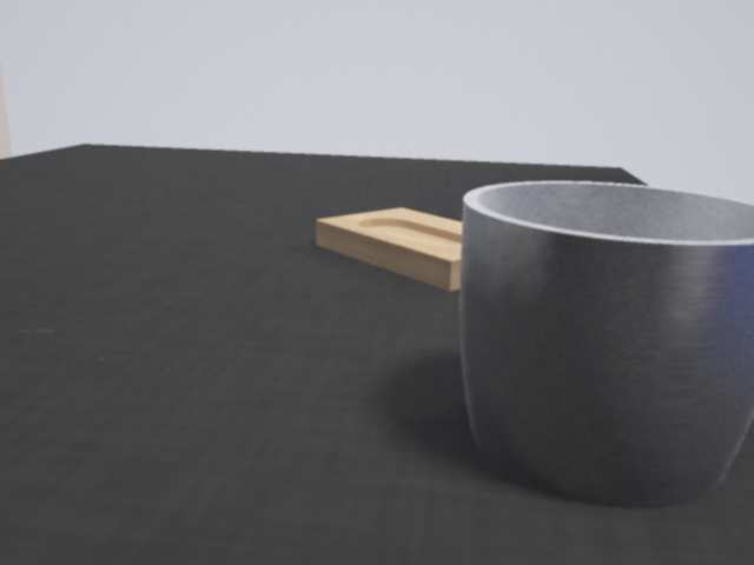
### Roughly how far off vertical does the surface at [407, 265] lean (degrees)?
0

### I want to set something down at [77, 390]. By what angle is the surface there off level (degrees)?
0

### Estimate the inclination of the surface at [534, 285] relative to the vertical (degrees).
1

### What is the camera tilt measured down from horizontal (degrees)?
17

